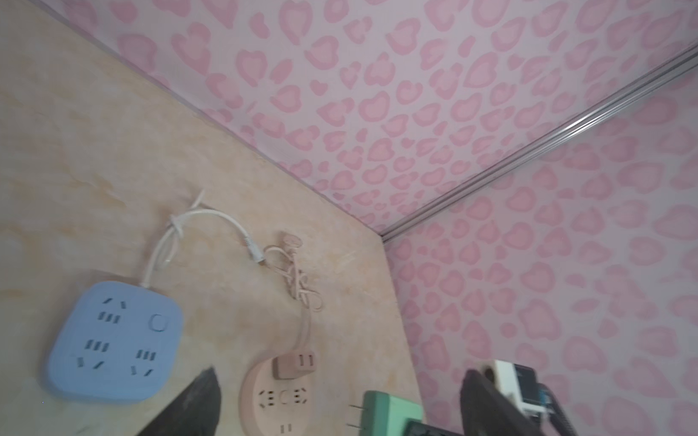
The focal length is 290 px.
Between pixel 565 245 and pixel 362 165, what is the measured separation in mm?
512

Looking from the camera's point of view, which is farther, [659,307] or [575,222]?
[575,222]

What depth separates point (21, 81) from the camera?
0.319 m

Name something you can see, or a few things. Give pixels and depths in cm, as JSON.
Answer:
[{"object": "blue square power strip", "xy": [116, 344], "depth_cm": 25.6}, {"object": "pinkish-tan plug", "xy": [296, 364], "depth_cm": 35.5}, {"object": "round pink power strip", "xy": [276, 411], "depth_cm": 35.4}]

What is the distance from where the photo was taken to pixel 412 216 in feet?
3.040

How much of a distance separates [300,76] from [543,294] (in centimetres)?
70.0

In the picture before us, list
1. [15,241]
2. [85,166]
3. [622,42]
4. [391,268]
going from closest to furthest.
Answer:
[15,241]
[85,166]
[622,42]
[391,268]

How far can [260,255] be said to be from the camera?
1.513 feet

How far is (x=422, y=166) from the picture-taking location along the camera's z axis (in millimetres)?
787

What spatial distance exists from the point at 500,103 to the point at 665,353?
1.802ft

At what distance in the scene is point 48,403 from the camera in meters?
0.227

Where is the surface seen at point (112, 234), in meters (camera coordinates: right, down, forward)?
(-0.276, 0.018, 0.324)

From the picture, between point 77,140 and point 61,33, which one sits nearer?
point 77,140

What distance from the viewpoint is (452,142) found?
745mm

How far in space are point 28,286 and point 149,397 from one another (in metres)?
0.148

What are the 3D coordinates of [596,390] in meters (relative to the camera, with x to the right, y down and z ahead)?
(0.481, 0.315, 0.567)

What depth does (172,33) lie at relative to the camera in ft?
1.509

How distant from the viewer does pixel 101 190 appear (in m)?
0.335
